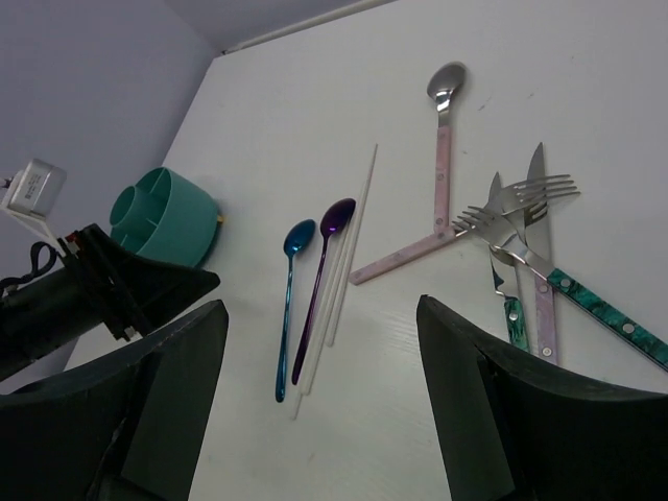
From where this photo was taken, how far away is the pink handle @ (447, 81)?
42.8 cm
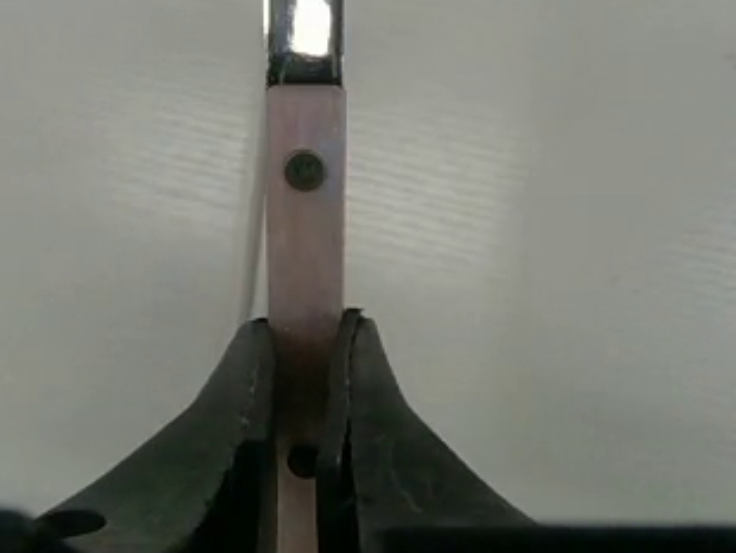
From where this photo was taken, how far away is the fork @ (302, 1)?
12.7 cm
